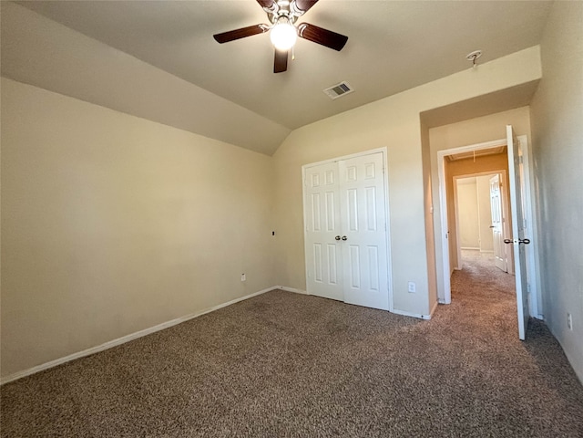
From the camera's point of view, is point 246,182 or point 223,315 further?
point 246,182

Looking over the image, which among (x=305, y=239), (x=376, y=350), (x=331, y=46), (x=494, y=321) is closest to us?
(x=331, y=46)

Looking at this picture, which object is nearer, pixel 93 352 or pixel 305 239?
pixel 93 352

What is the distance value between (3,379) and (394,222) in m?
4.18

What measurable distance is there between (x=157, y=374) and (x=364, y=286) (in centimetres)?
262

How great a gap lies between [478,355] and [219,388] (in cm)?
225

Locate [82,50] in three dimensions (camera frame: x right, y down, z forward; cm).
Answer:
(-184, -148, 207)

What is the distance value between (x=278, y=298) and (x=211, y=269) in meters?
1.18

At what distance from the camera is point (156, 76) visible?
8.20 ft

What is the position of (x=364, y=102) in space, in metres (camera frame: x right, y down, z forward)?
(1.02, -1.62, 3.27)

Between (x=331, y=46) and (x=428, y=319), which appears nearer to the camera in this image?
(x=331, y=46)

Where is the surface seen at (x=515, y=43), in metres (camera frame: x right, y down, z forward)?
(2.10, -1.65, 2.21)

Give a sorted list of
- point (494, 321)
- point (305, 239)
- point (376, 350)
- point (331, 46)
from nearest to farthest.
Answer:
point (331, 46), point (376, 350), point (494, 321), point (305, 239)

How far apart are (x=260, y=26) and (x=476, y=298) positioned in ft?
14.2

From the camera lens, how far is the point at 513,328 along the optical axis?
2.55 meters

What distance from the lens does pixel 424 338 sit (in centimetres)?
244

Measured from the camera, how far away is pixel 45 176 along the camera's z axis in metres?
2.23

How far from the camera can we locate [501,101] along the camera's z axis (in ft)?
8.87

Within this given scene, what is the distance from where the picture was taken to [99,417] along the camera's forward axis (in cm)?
160

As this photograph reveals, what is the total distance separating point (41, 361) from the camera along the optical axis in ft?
7.13

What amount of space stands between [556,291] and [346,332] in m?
2.08

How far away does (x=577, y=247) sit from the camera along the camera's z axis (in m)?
1.71

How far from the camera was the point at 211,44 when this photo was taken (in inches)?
83.4
